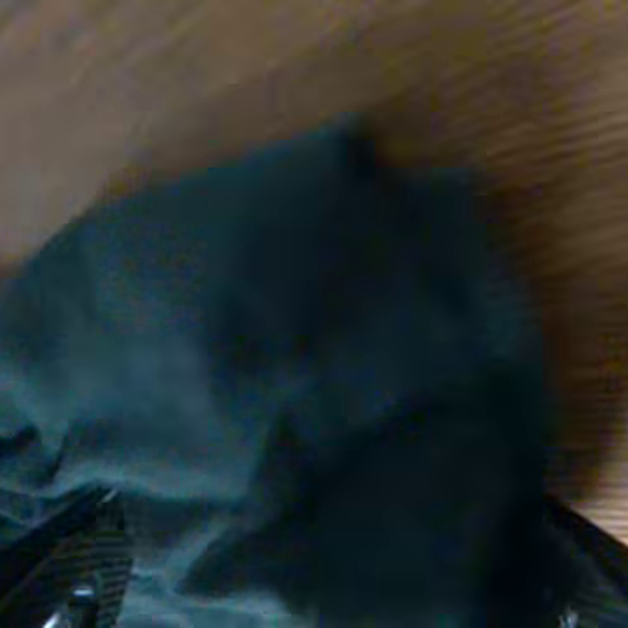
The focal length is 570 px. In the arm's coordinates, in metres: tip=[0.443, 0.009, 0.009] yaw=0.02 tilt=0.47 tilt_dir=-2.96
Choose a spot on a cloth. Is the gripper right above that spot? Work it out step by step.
Cloth: at (252, 358)
Spot straight below the gripper: (323, 503)
Offset right in the picture ~ -0.017 m
Offset up in the picture ~ 0.022 m
Picture right, in the arm's axes = (cos(yaw), sin(yaw)) = (cos(0.02), sin(0.02)) = (1.000, 0.020)
Picture up, in the arm's axes = (-sin(yaw), cos(yaw)) = (-0.020, 1.000)
Move = offset right * picture right + offset up * picture up = -0.017 * (1.000, 0.020) + 0.022 * (-0.020, 1.000) = (-0.017, 0.022) m
Target = tip + move = (0.443, 0.009) + (-0.017, 0.022) = (0.426, 0.031) m
Length of the move = sqrt((-0.017)**2 + 0.022**2) = 0.028 m
Lined up (within 0.02 m)? 0.028 >= 0.02, so no
